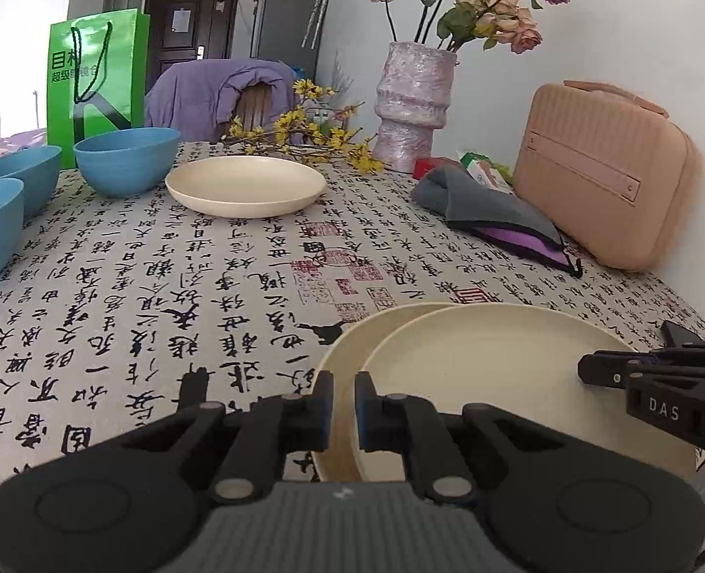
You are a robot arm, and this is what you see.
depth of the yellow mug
no yellow mug visible
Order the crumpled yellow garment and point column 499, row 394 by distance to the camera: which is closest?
can't see any crumpled yellow garment
Work out how far point column 166, row 66 is from the camera's viewpoint.
~358.1 centimeters
Point to a green bag, then give the depth in centimeters.
column 95, row 81, 41.9 centimeters
Find a pink vase. Give the pixel, then the depth in centimeters.
column 414, row 100, 56.2 centimeters
